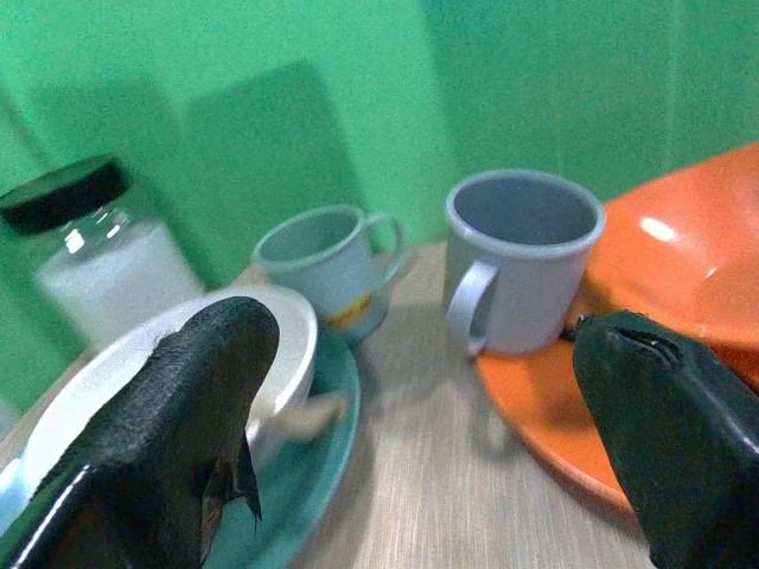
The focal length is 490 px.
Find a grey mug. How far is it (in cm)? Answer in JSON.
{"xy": [523, 254], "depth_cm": 22.4}
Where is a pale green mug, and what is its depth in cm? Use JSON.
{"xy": [338, 266], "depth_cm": 31.8}
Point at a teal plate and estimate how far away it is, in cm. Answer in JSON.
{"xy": [314, 474], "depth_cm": 23.9}
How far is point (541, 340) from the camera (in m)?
0.259
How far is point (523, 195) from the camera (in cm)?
28.6
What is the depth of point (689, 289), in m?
0.306
